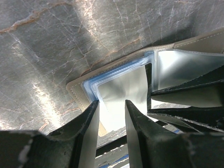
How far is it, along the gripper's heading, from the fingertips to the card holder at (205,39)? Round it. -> Along the tool axis, the card holder at (205,39) sits beyond the tool tip by 5 cm.
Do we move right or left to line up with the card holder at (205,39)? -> From the hand's current position, the card holder at (205,39) is to the right.
